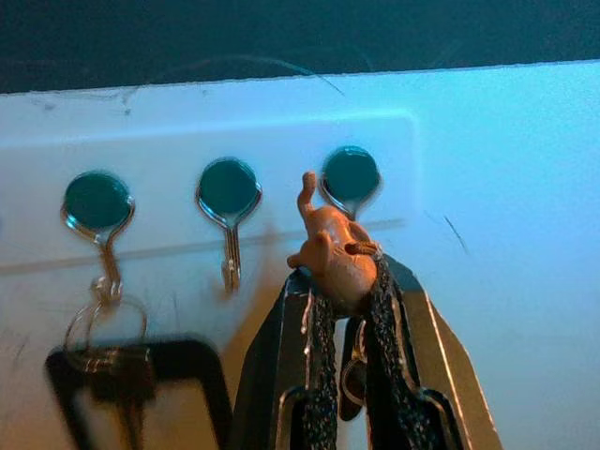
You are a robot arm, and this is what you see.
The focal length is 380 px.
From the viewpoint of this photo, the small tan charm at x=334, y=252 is 9.2 cm away.
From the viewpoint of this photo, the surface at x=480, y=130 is 14.3 cm away.
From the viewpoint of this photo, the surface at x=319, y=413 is 6.7 cm away.
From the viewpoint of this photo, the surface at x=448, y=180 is 14.5 cm away.
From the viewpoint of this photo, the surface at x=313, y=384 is 6.9 cm away.
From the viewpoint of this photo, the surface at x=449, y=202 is 14.7 cm away.
